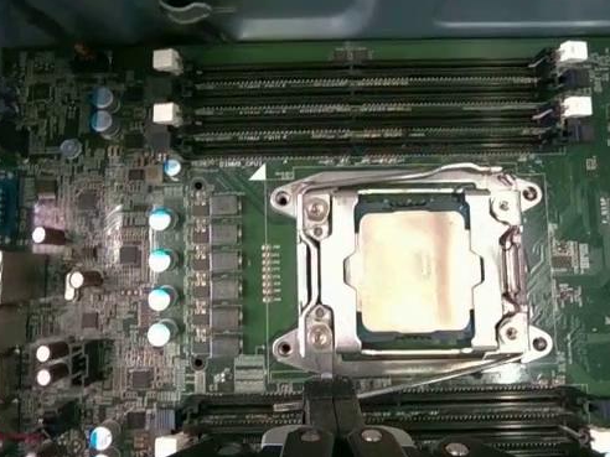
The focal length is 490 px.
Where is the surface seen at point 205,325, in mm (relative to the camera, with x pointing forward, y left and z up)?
(183, 37, -36)

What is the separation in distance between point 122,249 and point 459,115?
0.450 ft

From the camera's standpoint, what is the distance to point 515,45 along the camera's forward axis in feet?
0.623

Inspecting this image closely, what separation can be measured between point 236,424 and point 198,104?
4.65 inches

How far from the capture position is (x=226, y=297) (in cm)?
17.8

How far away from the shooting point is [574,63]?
176 millimetres

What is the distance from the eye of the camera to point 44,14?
0.154 metres

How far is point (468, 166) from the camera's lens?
0.183 meters

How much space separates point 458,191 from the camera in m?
0.183

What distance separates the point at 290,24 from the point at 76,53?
0.279 ft

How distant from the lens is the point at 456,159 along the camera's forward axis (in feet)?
0.615

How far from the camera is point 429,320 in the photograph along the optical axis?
17.6 cm

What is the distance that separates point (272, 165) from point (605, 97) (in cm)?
13.3

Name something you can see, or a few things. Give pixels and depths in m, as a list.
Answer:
- cpu cover (324, 269): 0.179 m

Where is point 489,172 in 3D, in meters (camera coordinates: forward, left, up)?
(0.184, -0.069, 0.021)
